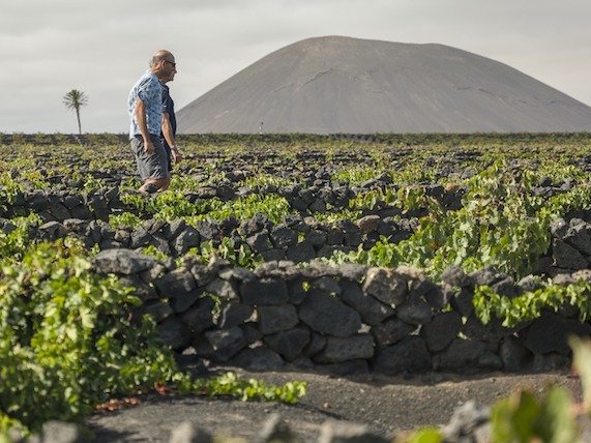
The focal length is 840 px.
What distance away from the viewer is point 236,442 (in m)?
3.20

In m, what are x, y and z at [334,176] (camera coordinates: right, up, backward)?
(1.17, 1.33, -24.89)

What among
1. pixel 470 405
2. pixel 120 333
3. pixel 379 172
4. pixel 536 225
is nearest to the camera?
pixel 470 405

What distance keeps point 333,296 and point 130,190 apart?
10.1 m

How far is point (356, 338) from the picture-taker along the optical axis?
7.97 metres

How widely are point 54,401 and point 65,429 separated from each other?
7.10 feet

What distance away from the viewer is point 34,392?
18.6 ft

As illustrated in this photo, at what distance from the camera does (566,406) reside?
11.0 feet

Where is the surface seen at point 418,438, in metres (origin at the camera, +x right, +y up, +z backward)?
(0.50, -0.88, -3.40)

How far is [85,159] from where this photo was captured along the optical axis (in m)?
35.5

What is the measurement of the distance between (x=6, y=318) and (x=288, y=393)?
235 cm

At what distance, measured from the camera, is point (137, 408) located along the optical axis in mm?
6376

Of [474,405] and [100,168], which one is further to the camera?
[100,168]

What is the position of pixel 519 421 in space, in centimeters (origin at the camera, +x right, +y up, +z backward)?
(89, -80, -334)

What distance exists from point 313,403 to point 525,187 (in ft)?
28.2

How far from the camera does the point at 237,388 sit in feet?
22.8

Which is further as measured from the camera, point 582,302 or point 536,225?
point 536,225

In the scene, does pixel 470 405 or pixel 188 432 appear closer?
pixel 188 432

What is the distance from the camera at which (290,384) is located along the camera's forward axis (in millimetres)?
6981

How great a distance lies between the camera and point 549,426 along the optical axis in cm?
337

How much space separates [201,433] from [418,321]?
4833 mm

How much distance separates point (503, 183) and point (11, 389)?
982 cm

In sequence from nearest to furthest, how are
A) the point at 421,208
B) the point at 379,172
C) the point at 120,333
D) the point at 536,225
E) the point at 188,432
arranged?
the point at 188,432
the point at 120,333
the point at 536,225
the point at 421,208
the point at 379,172
